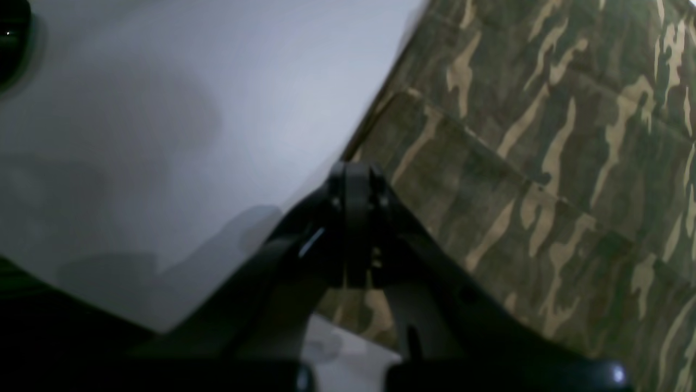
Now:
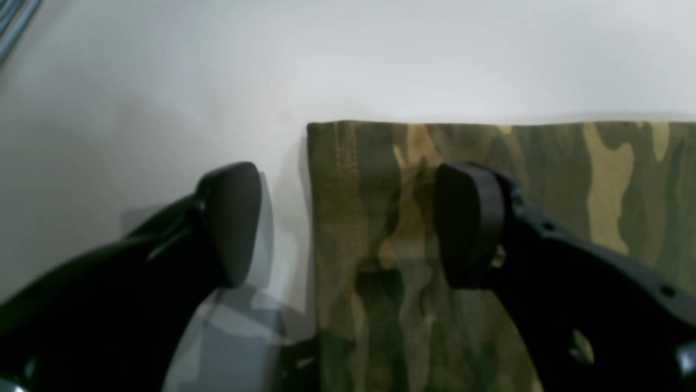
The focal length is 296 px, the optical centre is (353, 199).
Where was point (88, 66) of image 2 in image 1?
out of view
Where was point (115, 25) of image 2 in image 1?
out of view
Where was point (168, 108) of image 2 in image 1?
out of view
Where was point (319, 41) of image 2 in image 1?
out of view
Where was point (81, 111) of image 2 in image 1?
out of view
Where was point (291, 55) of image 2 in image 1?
out of view
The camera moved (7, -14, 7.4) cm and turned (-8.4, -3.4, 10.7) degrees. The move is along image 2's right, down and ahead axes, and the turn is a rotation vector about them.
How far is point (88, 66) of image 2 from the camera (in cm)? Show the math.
Match in image 1: out of view, so can't triangulate
Estimated depth ≈ 11.3 cm
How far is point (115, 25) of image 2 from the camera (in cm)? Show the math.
Match in image 1: out of view, so can't triangulate
Estimated depth ≈ 11.3 cm
